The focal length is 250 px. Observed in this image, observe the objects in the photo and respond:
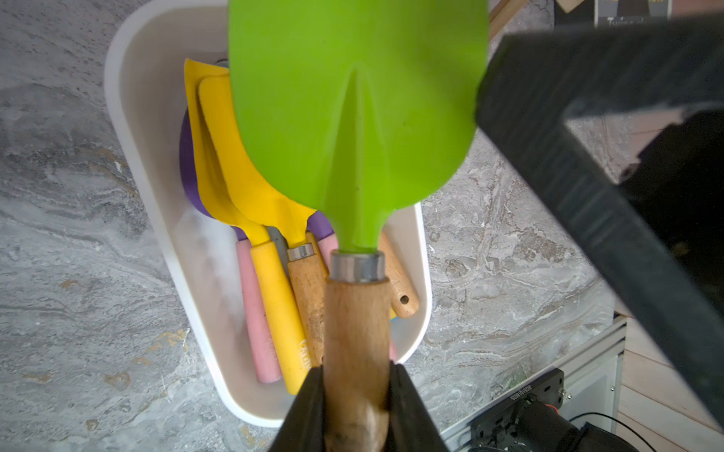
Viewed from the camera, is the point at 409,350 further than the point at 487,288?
No

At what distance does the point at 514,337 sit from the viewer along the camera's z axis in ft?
1.206

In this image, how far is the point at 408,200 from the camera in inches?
2.96

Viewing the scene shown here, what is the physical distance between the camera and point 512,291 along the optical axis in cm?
35.1

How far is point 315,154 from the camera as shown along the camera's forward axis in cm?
7.3

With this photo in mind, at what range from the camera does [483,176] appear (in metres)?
0.300

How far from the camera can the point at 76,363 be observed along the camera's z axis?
175 millimetres

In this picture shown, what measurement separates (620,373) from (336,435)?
748mm

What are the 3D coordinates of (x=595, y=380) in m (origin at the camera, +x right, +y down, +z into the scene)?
(0.456, 0.264, 0.479)

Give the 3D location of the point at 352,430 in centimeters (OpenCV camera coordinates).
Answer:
(-0.1, 5.1, 7.0)

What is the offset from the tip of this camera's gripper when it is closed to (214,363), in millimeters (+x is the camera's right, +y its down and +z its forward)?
(-83, 22, 53)

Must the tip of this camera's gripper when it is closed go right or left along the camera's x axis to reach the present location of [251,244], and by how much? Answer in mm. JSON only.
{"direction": "left", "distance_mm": 70}

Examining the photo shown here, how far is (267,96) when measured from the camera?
2.65 inches

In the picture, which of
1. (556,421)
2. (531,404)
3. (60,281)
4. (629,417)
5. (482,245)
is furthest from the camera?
(629,417)

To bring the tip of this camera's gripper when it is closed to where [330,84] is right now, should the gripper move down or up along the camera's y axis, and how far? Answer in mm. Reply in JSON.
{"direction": "up", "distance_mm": 87}

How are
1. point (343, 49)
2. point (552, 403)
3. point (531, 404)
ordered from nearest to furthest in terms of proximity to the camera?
point (343, 49)
point (531, 404)
point (552, 403)

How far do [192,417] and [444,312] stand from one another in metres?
0.266

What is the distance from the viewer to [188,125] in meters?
0.153

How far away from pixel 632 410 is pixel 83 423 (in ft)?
2.845

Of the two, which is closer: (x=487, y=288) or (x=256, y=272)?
(x=256, y=272)

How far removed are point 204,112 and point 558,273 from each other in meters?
0.481

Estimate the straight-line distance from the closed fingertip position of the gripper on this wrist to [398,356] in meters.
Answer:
0.126

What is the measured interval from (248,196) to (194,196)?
4.1 centimetres

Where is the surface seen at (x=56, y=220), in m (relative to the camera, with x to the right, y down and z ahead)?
(-0.190, -0.007, 0.161)

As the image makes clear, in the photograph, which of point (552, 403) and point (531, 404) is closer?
point (531, 404)

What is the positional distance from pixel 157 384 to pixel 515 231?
1.333 ft

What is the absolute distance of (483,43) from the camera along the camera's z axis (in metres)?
0.067
